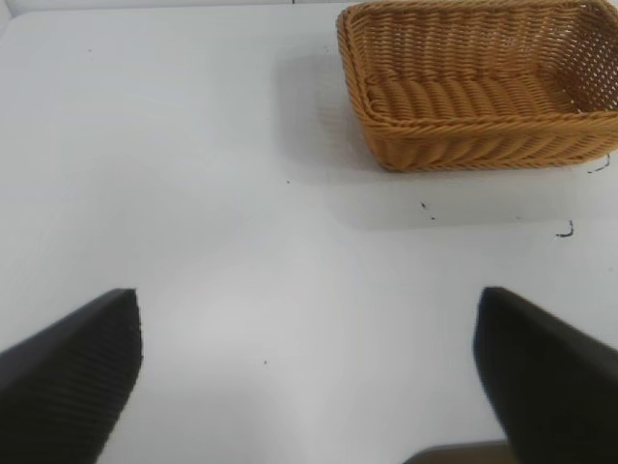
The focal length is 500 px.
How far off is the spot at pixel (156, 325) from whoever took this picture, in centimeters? Approx. 38.2 cm.
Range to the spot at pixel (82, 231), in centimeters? Approx. 43.5 cm.
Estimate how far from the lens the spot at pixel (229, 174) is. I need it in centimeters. Approx. 48.2 cm.
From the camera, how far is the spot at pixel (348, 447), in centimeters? Approx. 33.3 cm.
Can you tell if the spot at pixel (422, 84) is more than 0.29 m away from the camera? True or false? True.
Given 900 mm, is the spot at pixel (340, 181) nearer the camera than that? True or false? True.
